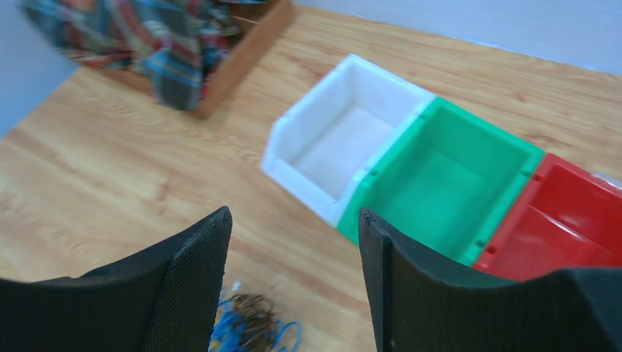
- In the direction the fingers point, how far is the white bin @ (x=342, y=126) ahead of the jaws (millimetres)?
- 255mm
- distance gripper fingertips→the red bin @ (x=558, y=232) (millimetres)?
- 342mm
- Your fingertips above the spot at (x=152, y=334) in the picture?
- Yes
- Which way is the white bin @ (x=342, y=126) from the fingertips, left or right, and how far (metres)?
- Right by 0.053m
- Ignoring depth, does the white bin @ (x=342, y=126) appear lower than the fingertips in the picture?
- No
